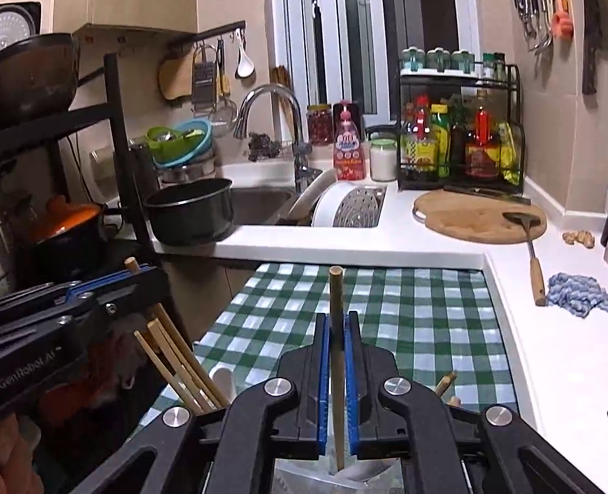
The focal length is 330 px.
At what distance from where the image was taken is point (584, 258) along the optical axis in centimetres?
48.9

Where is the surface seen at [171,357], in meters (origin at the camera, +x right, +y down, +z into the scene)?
(-0.094, 0.076, 0.207)

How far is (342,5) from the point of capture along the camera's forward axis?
0.996 metres

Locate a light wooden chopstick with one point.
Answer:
[337, 349]

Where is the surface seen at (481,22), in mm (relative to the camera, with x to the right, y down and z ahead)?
(584, -774, 798)

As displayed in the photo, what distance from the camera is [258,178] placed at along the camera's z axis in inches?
50.21

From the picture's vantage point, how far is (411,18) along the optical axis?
36.79 inches

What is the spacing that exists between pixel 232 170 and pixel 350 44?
2.270 feet

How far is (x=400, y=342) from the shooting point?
46.7 centimetres

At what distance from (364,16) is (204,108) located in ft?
2.398

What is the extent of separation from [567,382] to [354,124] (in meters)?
0.986

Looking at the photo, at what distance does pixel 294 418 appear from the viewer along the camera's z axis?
0.073 m

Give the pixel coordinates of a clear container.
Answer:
[336, 493]

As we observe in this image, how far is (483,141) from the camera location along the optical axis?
0.833 m

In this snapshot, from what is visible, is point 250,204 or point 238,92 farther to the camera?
point 238,92

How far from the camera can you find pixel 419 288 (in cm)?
58.6

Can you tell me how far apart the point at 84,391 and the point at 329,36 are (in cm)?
140.5

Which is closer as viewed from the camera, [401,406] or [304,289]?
[401,406]
